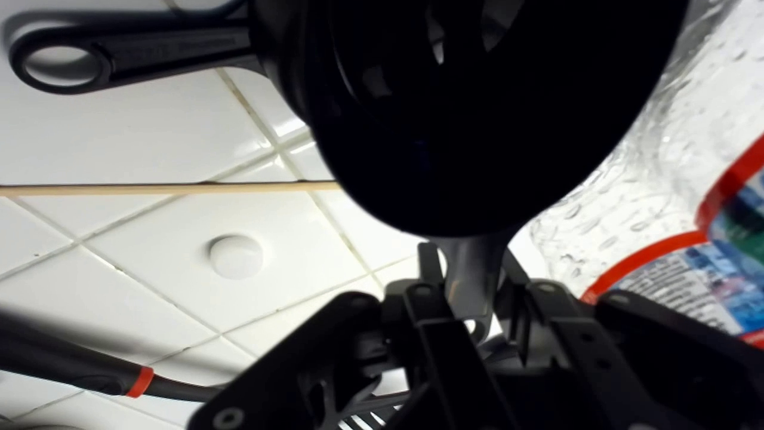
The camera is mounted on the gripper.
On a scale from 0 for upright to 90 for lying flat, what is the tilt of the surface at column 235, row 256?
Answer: 78 degrees
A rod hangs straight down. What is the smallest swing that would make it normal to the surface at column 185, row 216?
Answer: 0 degrees
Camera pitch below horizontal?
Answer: 43 degrees
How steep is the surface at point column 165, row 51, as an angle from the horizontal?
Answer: 4 degrees
